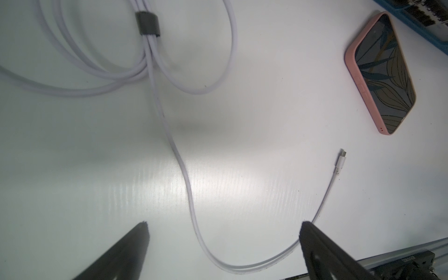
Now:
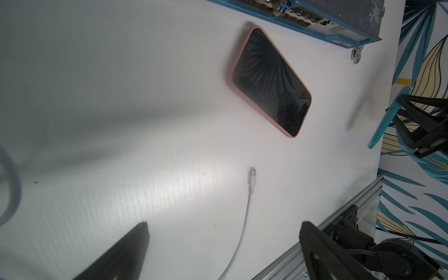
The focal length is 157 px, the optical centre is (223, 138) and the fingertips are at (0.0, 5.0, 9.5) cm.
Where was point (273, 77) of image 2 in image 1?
[385, 67]
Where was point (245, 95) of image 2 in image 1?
[358, 75]
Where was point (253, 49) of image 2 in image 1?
[377, 33]
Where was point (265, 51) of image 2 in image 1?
[386, 39]
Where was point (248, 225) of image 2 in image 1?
[324, 208]
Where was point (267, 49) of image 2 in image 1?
[388, 37]
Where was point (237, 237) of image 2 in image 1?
[311, 215]
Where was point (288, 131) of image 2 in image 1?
[386, 125]
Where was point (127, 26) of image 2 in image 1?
out of view
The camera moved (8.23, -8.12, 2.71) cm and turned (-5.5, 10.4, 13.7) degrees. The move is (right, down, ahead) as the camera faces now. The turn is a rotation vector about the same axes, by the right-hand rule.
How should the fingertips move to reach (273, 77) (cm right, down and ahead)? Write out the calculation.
Match in image 1: (385, 67)
Lens distortion: small
With the camera's turn undone = (385, 67) rotated by (5.5, -10.4, -13.7) degrees = (322, 29)
Parallax in x = 322 - 273 = 49 px
Pixels from centre = 322 - 223 = 99 px
Depth = (focal length × move right - pixels from centre × move ahead) / parallax = (157 × 8.23 - 99 × 2.71) / 49 = (1292.11 - 268.29) / 49 = 1023.82 / 49 = 20.9 cm
Right of the camera ≈ 6.6 cm
Down from the camera ≈ -7.7 cm
Offset = (right, down, depth) - fingertips = (6.6, -7.7, 20.9) - (0.0, 5.0, 9.5) = (6.6, -12.7, 11.4) cm
Between the fingers? no
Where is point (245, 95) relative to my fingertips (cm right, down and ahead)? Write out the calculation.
Match in image 1: (358, 75)
Lens distortion: small
With the camera's turn undone = (358, 75) rotated by (5.5, -10.4, -13.7) degrees = (302, 40)
Parallax in x = 302 - 245 = 57 px
Pixels from centre = 302 - 223 = 79 px
Depth = (focal length × move right - pixels from centre × move ahead) / parallax = (157 × 8.23 - 79 × 2.71) / 57 = (1292.11 - 214.09) / 57 = 1078.02 / 57 = 18.9 cm
Right of the camera ≈ 2.6 cm
Down from the camera ≈ -4.9 cm
Offset = (right, down, depth) - fingertips = (2.6, -4.9, 18.9) - (0.0, 5.0, 9.5) = (2.6, -9.9, 9.4) cm
Between the fingers? no
